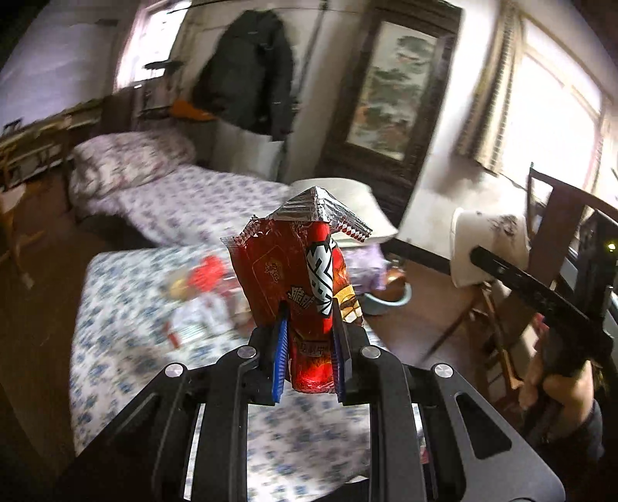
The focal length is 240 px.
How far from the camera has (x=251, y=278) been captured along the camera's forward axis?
0.123 m

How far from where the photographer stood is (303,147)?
56.89 inches

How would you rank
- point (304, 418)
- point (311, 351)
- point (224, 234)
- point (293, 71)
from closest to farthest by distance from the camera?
point (311, 351)
point (304, 418)
point (224, 234)
point (293, 71)

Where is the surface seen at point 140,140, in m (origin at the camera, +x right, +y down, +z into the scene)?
(-1.044, -0.658, 1.093)

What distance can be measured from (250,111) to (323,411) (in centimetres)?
126.8

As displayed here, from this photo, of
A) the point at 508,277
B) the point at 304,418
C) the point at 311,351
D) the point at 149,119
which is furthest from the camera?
the point at 149,119

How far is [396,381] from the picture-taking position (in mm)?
57

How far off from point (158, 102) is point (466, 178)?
2.498 metres

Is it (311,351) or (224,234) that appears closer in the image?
(311,351)

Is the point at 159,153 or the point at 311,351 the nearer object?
the point at 311,351

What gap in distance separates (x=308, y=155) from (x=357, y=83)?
1.873 feet

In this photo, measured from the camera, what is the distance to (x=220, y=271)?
1.166ft

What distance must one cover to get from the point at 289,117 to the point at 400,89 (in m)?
0.664

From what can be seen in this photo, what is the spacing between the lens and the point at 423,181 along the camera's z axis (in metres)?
1.443

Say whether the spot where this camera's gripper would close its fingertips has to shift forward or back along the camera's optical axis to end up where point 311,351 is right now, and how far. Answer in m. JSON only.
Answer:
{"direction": "back", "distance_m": 0.025}

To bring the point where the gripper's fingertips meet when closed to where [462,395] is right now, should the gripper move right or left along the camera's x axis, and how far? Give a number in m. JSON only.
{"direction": "right", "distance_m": 0.046}

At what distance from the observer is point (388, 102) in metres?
1.120

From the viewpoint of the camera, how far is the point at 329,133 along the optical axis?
1.274 meters

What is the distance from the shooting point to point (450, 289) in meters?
1.526

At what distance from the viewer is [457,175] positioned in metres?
1.347

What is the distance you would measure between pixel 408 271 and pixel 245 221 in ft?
3.961

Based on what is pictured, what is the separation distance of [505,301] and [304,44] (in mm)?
1638

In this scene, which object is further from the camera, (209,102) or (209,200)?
(209,200)

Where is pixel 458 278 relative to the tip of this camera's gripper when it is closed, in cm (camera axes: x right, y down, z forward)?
(14.9, -0.4, 7.2)

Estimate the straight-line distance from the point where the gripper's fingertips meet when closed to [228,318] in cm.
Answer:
21.2

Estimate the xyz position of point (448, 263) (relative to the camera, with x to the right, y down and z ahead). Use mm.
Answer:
(1089, 130, 1635)

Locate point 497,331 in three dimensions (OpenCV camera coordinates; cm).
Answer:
(64.8, 29.0, 59.1)
